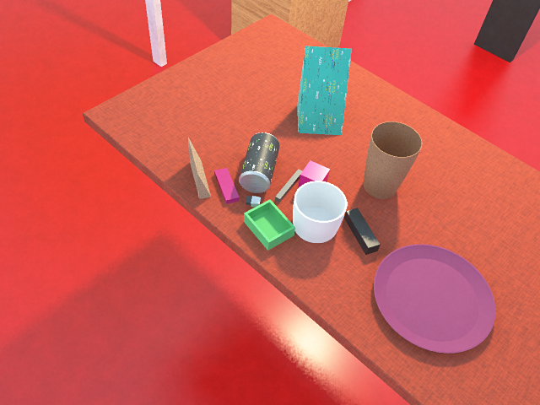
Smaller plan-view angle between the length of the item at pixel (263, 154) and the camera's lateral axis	79°
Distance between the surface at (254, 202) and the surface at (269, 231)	7 centimeters
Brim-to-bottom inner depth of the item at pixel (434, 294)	1 centimeter
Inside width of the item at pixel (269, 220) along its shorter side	5 centimeters
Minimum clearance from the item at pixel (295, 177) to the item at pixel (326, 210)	4 centimeters
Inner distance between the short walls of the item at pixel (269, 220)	7 centimeters
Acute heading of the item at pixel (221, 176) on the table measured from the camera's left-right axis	70°
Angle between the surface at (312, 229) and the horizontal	87°
